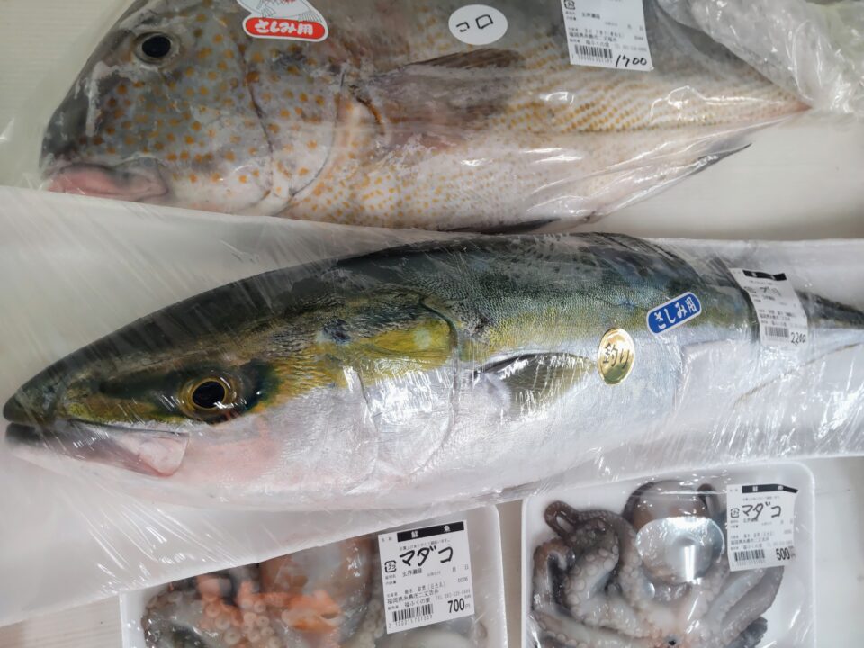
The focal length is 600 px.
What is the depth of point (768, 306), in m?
0.39
